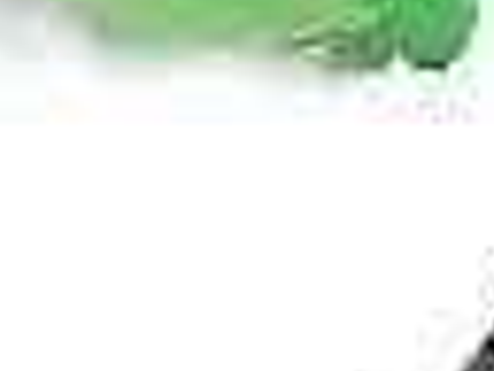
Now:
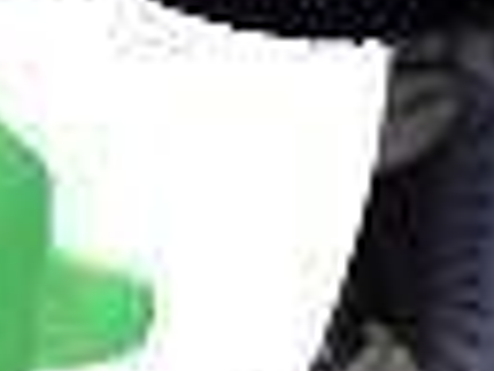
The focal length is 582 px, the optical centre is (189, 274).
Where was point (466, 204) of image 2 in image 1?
out of view
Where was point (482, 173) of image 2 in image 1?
out of view
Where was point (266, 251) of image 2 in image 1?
out of view
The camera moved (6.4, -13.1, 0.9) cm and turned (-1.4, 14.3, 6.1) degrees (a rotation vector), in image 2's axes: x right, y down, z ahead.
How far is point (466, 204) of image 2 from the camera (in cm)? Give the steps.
Match in image 1: out of view, so can't triangulate
Estimated depth ≈ 77.0 cm
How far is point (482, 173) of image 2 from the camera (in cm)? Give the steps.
Match in image 1: out of view, so can't triangulate
Estimated depth ≈ 75.0 cm
